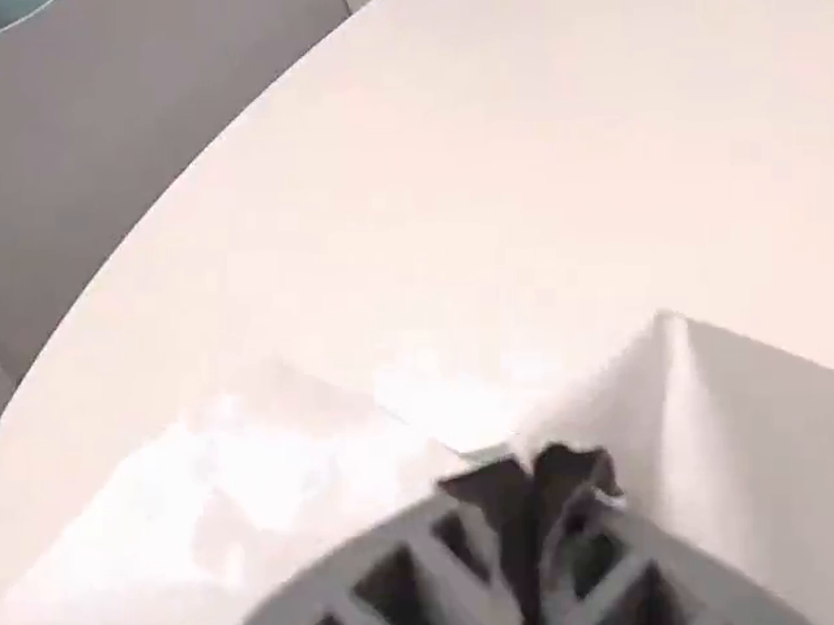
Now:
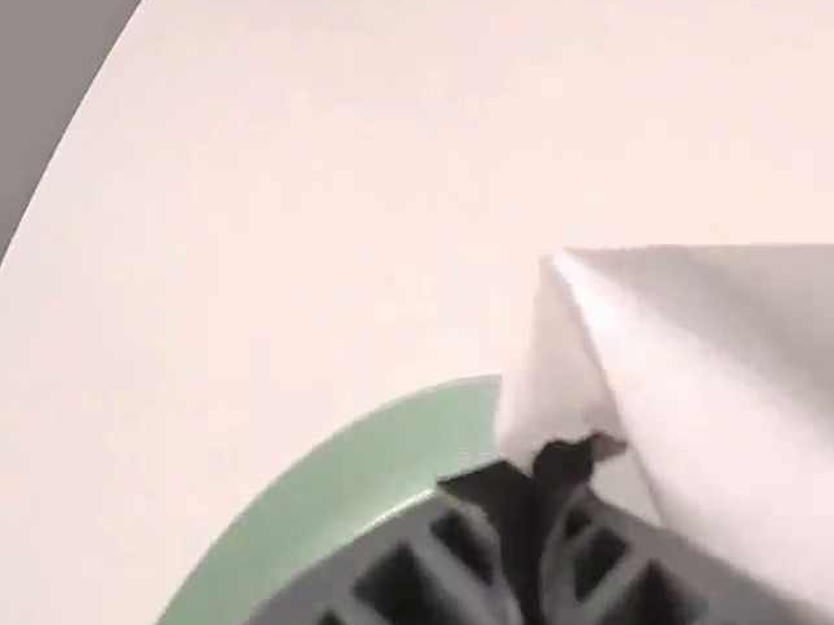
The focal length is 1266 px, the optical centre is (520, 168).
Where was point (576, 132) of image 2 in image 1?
[777, 264]
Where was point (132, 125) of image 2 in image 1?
[330, 109]
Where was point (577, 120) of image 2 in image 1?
[781, 255]
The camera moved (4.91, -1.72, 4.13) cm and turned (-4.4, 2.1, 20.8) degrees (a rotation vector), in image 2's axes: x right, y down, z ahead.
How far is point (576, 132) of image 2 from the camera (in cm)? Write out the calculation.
Match in image 1: (777, 264)
Lens distortion: small
Without the rotation = (777, 264) rotated by (4.4, -2.1, -20.8) degrees = (730, 80)
Shift in x = 730 - 576 = 154 px
Pixels from centre = 730 - 520 = 210 px
Depth = (focal length · move right - pixels from centre · move ahead) / shift = (1266 · 4.91 - 210 · 4.13) / 154 = (6216.06 - 867.3) / 154 = 5348.76 / 154 = 34.7 cm
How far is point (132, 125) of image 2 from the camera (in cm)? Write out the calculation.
Match in image 1: (330, 109)
Lens distortion: small
Without the rotation = (330, 109) rotated by (4.4, -2.1, -20.8) degrees = (256, 93)
Shift in x = 256 - 132 = 124 px
Pixels from centre = 256 - 520 = -264 px
Depth = (focal length · move right - pixels from centre · move ahead) / shift = (1266 · 4.91 - (-264) · 4.13) / 124 = (6216.06 - (-1090.32)) / 124 = 7306.38 / 124 = 58.9 cm
